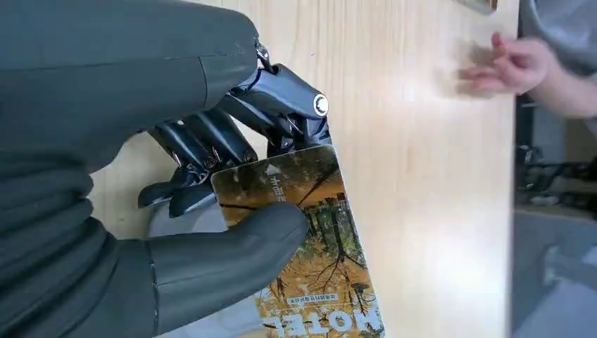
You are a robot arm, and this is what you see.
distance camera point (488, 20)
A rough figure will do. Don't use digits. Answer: thirty-five centimetres
